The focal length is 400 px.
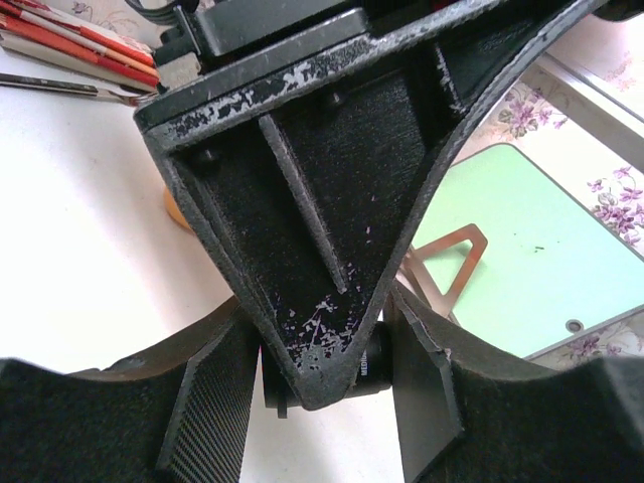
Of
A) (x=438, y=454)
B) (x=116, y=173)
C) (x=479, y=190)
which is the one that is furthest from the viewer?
(x=479, y=190)

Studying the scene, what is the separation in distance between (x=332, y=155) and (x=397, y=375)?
68mm

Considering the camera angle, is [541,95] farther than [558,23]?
Yes

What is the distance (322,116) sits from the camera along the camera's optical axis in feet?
0.283

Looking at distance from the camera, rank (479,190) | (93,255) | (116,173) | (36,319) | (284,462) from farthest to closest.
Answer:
(479,190), (116,173), (93,255), (284,462), (36,319)

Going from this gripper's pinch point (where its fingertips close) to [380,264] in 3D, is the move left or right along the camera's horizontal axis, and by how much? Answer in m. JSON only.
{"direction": "right", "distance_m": 0.019}

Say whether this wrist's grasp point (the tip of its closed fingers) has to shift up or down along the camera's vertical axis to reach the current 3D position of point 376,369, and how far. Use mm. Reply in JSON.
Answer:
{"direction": "down", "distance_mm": 22}

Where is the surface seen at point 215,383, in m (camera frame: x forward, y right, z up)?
(0.086, -0.024, -0.031)

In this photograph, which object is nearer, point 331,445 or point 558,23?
point 558,23

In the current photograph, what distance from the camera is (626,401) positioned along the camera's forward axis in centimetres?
3.2

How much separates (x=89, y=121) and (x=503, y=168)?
1.913 feet

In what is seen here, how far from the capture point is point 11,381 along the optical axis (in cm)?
3.6

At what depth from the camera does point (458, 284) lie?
533 mm

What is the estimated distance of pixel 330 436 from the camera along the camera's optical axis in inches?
13.31

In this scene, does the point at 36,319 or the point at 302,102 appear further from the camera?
the point at 36,319

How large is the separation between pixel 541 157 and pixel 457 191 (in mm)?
149

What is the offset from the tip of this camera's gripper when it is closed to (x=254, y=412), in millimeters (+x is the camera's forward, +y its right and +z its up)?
(164, -51, -115)

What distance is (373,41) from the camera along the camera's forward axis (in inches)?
3.14

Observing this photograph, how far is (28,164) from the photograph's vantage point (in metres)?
0.354

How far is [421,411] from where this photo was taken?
8.8cm

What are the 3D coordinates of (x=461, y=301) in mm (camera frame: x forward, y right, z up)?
(533, 185, -77)

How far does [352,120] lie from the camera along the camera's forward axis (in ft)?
0.286

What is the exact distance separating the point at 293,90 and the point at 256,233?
3.3cm

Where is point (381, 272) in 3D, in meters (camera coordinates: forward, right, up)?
(0.095, 0.014, -0.007)

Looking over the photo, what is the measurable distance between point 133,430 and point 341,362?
5.4cm

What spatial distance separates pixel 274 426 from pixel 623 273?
439 mm

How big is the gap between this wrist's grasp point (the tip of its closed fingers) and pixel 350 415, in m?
0.263
